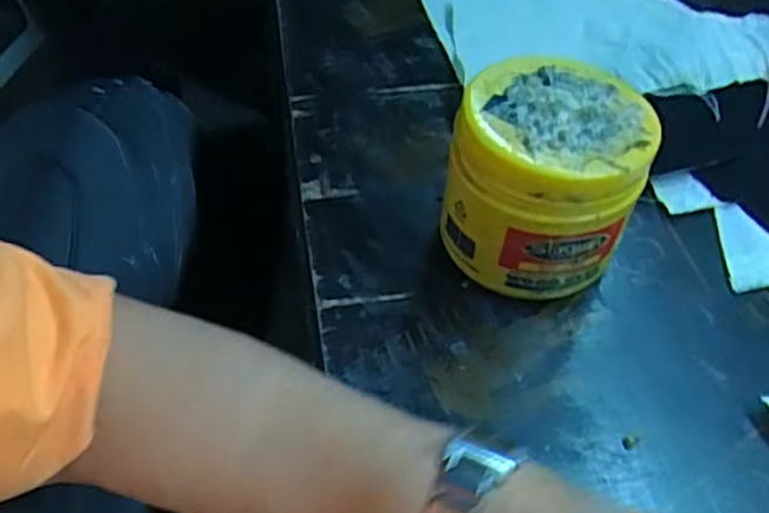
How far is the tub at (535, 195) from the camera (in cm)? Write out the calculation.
Endpoints: (541, 55), (541, 301)
True span ≈ 12.4 cm
Apparent span = 301 − 55 = 246 px
Focal length ≈ 710 px
Depth = focal length × true span ÷ apparent span = 710 × 12.4 ÷ 246 = 35.8 cm
